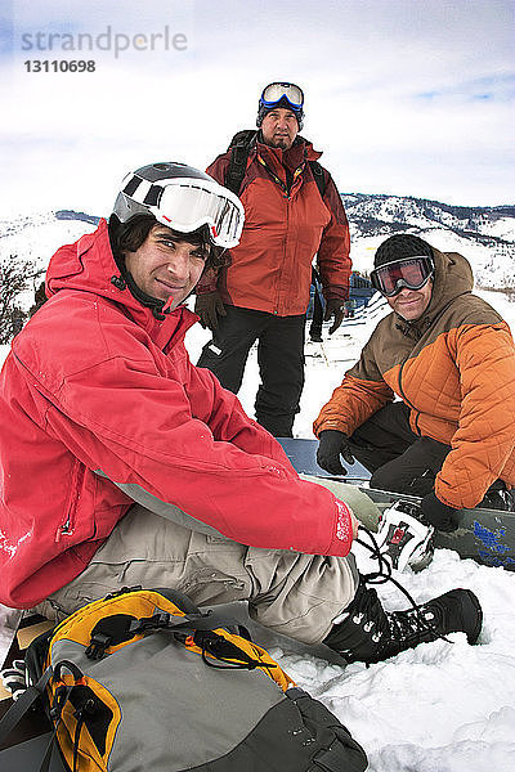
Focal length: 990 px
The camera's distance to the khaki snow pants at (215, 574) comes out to 1.68m.
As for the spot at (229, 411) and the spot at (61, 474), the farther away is the spot at (229, 411).
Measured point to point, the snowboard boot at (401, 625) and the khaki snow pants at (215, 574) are 0.38m apart.
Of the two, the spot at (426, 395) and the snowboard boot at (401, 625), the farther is the spot at (426, 395).
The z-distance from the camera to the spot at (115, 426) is 1.55m.
